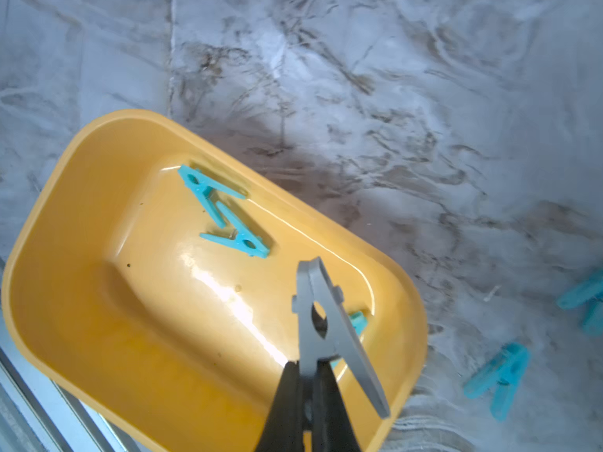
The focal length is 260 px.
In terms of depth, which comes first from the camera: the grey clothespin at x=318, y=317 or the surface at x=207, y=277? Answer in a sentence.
From the camera's viewpoint, the closer of the grey clothespin at x=318, y=317 and the surface at x=207, y=277 is the grey clothespin at x=318, y=317.
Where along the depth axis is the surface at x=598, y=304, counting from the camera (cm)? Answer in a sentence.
The estimated depth of the surface at x=598, y=304 from the camera is 19.5 centimeters.
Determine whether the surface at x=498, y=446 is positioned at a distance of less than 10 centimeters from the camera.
Nope
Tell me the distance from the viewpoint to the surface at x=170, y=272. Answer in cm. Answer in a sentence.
Looking through the camera, the surface at x=170, y=272 is about 22.5 centimeters away.
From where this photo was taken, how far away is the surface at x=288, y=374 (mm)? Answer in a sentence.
In this image, the depth of the surface at x=288, y=374 is roughly 86 millimeters.
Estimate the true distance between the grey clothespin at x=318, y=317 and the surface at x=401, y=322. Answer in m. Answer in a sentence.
Between the grey clothespin at x=318, y=317 and the surface at x=401, y=322, the distance is 0.112 meters.
